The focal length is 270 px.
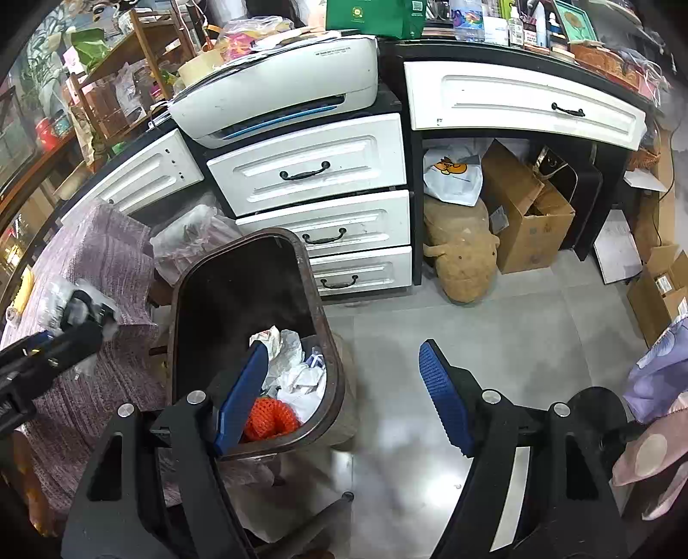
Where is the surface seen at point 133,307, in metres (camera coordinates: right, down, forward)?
(-0.276, 0.038, 0.261)

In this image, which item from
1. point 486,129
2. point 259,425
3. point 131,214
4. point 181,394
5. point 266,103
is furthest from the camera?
point 131,214

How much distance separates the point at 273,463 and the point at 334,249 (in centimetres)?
64.1

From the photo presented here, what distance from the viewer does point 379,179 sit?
546 mm

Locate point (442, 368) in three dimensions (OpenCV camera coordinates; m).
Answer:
(0.037, 0.034, 0.092)

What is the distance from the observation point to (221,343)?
1.364ft

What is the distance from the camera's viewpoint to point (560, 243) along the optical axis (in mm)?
701

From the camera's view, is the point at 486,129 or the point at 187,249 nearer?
the point at 486,129

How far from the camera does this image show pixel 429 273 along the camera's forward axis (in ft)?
3.000

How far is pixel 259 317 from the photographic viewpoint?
495mm

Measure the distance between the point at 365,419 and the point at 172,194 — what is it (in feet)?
2.707

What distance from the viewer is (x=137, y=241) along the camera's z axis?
318mm

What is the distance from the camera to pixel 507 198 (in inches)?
27.19

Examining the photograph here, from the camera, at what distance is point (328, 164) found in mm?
513

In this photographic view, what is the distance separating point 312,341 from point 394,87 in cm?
56.2

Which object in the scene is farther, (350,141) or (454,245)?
(454,245)

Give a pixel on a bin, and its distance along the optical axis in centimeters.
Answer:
[254,310], 47.6 centimeters

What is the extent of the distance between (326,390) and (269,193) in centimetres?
48.9
